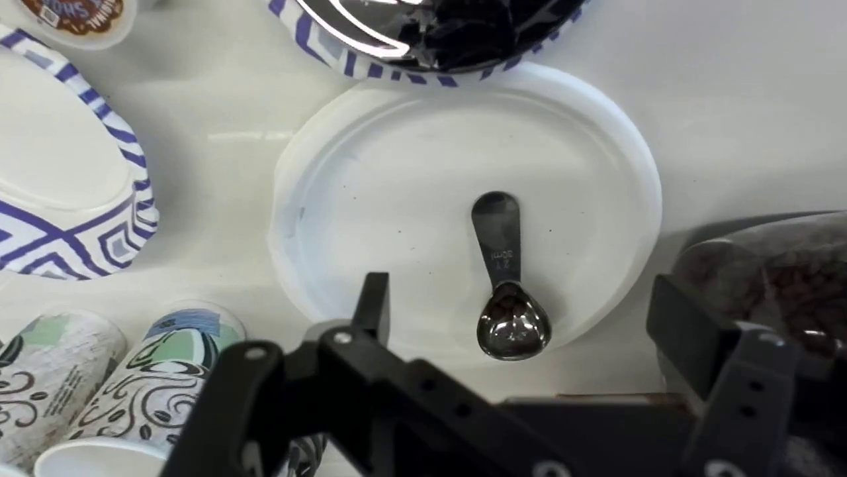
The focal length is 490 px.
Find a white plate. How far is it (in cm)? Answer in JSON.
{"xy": [370, 179], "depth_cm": 27.7}
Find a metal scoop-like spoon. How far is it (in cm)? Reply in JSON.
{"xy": [499, 239], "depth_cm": 29.7}
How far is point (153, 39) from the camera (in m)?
0.233
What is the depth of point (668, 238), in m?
0.300
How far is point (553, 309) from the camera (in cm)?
33.2
